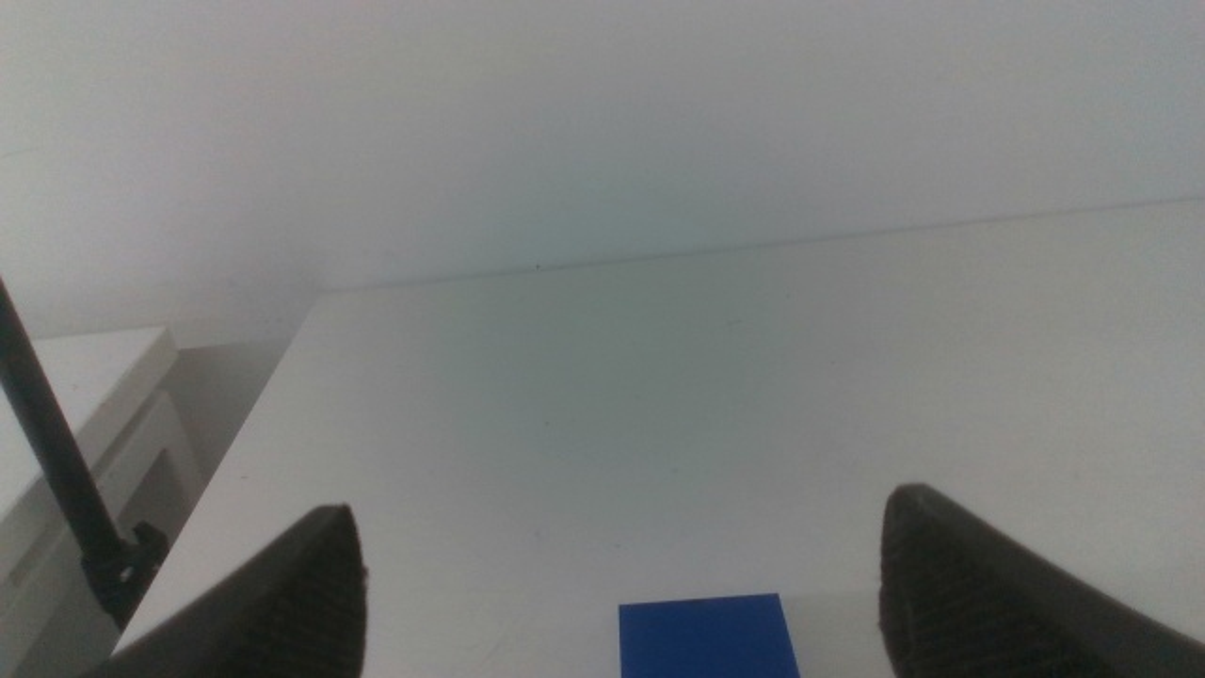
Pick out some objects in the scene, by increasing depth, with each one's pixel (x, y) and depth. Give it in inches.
- blue square: [727, 637], 10.0 in
- black metal pole: [117, 573], 18.9 in
- white cabinet: [104, 385], 21.8 in

